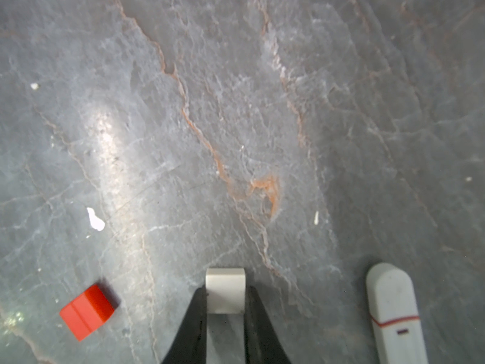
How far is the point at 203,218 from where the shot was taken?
9.5 centimetres

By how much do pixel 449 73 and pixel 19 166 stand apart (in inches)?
8.04

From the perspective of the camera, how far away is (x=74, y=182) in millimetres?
90

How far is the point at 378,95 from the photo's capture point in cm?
9.9

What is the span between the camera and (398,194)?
102 millimetres

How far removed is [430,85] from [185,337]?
14.0 cm

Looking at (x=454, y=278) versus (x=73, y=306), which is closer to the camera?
(x=73, y=306)

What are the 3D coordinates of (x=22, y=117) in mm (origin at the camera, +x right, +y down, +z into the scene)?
(-104, -29, 87)

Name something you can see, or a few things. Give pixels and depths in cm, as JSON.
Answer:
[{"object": "white cap", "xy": [225, 288], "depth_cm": 9.1}, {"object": "red cap", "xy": [86, 311], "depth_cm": 8.6}]

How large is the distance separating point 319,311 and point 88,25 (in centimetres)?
16.6

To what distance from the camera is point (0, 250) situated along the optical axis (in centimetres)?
8.8

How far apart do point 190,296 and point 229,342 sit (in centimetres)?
2.8

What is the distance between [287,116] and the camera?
3.79 inches

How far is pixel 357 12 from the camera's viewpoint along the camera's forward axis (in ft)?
0.317

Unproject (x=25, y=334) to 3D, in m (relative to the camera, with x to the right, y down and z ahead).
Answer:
(-0.107, 0.070, 0.091)

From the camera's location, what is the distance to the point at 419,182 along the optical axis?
0.102 meters
